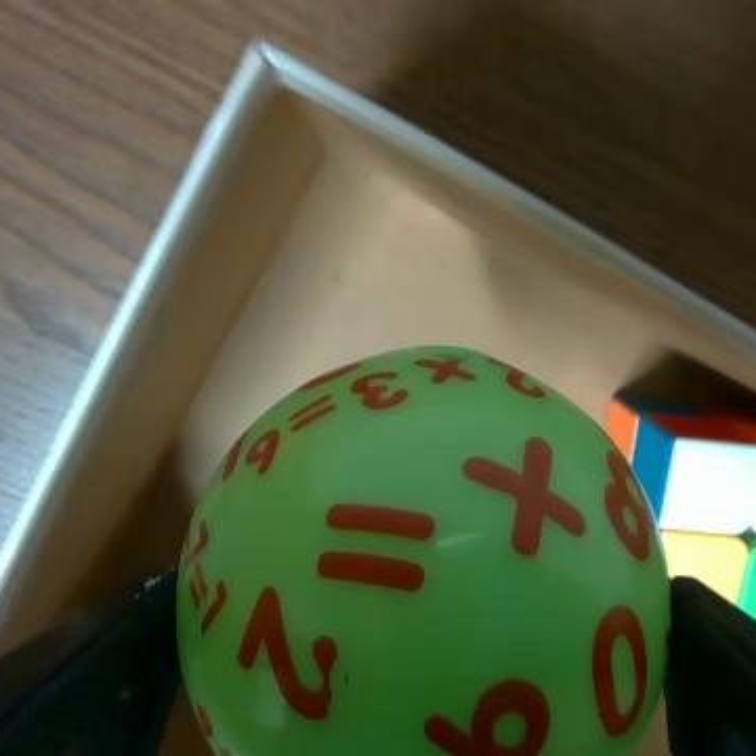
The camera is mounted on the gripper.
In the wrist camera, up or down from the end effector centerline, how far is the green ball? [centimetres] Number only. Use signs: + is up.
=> +2.4
